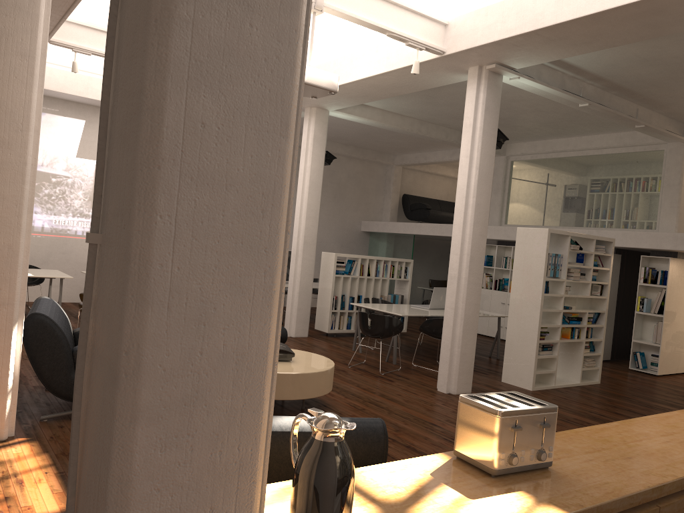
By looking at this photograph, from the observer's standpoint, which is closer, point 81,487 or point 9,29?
point 81,487

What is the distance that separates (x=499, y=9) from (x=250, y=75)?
23.9 ft

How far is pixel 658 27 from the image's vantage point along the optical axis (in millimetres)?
6947

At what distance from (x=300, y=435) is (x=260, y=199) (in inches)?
79.0

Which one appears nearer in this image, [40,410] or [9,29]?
[9,29]

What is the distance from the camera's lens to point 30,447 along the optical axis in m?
5.40

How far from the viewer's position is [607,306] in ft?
36.0

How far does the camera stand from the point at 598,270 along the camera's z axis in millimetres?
10847

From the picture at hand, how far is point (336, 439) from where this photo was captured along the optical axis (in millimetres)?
1857

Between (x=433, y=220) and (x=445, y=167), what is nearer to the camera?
(x=433, y=220)

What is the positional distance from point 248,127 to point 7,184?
4.77 metres

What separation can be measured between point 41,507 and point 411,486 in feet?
10.7

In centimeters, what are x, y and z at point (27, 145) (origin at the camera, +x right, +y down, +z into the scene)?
(-288, -102, 542)

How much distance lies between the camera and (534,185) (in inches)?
624

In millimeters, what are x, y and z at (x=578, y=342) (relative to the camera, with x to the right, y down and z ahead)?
(4269, 1552, 10710)

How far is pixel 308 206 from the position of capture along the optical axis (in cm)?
1284

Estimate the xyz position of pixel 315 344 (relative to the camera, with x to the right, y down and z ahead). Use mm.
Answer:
(-547, 1821, 12284)

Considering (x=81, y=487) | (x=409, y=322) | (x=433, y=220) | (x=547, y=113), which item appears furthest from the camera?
(x=433, y=220)

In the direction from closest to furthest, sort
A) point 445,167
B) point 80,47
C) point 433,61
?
point 433,61, point 80,47, point 445,167

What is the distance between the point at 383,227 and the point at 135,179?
1790cm

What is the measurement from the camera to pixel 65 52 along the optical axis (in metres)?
14.5

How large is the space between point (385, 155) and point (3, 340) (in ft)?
52.3

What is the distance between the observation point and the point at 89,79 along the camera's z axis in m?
14.0
